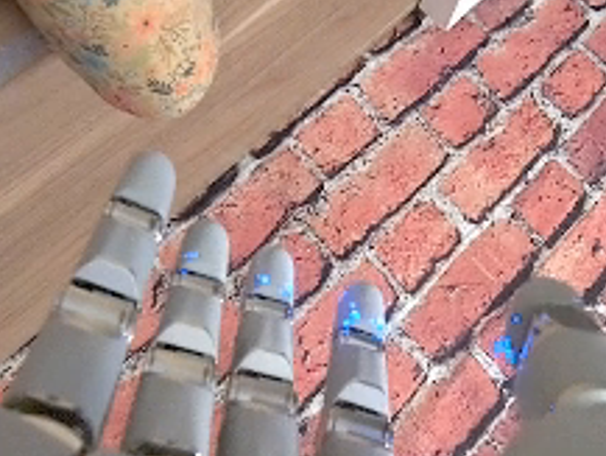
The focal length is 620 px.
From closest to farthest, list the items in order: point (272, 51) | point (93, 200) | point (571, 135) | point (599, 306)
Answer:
1. point (93, 200)
2. point (272, 51)
3. point (599, 306)
4. point (571, 135)

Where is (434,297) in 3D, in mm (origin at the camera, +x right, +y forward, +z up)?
(136, 630, -68)

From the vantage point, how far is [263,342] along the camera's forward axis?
0.151 meters

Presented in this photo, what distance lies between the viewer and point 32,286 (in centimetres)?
50.4

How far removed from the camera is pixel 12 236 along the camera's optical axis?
443 millimetres

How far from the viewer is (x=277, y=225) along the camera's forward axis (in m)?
0.641

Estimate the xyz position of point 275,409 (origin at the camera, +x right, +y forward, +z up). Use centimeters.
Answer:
(-0.6, 13.2, -3.7)

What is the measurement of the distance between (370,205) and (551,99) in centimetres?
27.3

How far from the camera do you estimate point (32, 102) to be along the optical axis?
38.3cm

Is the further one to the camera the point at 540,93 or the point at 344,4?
the point at 540,93

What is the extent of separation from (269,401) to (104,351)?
0.040 meters

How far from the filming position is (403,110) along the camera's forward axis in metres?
0.727

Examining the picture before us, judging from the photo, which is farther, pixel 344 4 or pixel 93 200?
pixel 344 4

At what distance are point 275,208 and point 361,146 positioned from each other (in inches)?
4.77

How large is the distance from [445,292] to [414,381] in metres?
0.098

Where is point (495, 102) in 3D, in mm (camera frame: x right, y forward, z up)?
(227, 753, 130)

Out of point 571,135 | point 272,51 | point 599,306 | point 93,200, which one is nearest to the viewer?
point 93,200

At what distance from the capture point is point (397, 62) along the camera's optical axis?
75.3 cm

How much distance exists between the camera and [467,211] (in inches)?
26.89

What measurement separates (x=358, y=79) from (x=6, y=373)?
1.513 feet

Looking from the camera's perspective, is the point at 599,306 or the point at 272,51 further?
the point at 599,306

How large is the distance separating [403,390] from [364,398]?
461mm

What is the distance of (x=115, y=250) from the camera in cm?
13.7
